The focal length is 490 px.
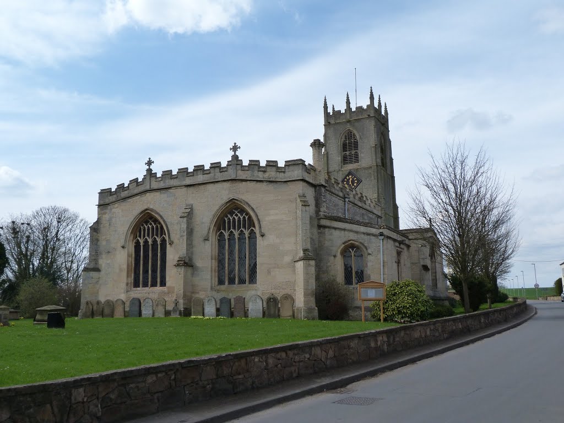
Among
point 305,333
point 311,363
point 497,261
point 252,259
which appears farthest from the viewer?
point 497,261

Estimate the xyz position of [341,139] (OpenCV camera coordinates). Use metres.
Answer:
(6.28, -7.62, 52.25)

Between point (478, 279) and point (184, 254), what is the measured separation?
17.7m

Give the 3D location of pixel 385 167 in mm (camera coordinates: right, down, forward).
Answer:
(11145, -4700, 52906)

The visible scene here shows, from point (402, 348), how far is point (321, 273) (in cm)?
1230

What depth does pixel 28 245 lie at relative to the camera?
137 feet

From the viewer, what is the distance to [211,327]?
695 inches

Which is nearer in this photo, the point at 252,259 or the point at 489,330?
the point at 489,330

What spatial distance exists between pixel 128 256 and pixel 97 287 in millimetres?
2684

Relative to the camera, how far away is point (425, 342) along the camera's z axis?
46.4 feet

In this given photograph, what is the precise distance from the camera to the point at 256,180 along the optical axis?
25359mm

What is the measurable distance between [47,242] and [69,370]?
3776 cm

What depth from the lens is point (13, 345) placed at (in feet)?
39.4

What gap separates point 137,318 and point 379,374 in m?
16.3

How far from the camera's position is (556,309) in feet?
124

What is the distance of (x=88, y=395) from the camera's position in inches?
233

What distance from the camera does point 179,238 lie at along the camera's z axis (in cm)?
2608

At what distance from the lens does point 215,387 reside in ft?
24.8

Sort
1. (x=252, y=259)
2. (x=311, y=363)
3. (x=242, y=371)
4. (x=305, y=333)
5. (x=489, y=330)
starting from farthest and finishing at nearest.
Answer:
(x=252, y=259)
(x=489, y=330)
(x=305, y=333)
(x=311, y=363)
(x=242, y=371)

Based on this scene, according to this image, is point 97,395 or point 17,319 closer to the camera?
point 97,395

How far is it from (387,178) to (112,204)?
101ft

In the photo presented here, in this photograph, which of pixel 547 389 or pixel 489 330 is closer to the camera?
pixel 547 389

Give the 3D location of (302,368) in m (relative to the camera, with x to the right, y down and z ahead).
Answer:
(0.38, 2.94, 9.25)
